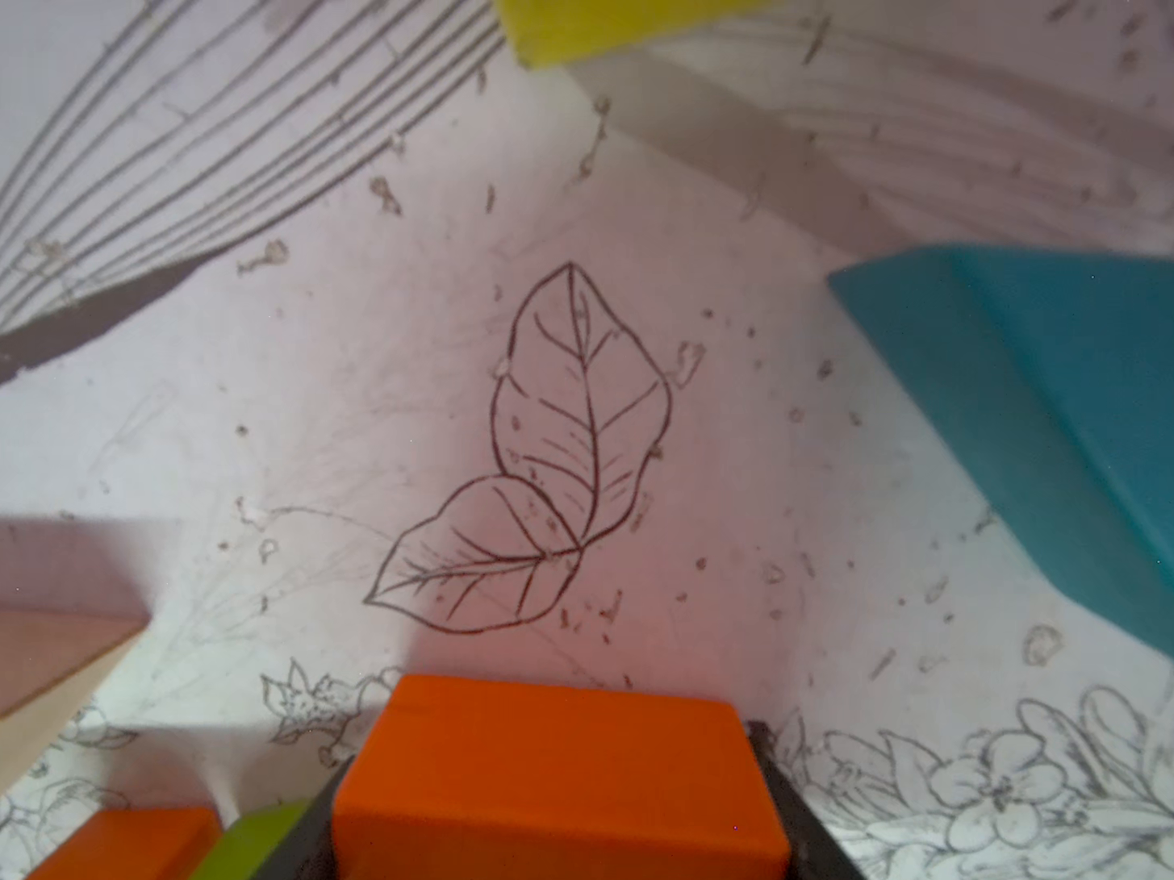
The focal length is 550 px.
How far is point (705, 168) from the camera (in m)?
0.079
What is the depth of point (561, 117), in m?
0.080
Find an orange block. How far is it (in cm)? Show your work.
Position in the image: (557, 824)
Edge pixels: (332, 821), (779, 821)
Span in the image = 779 - 332 = 447 px
Actual span ≈ 6.0 cm
Distance from the camera = focal length · actual span / span in the image = 550 · 6.0 / 447 = 7.4 cm
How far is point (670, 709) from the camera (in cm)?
9.5
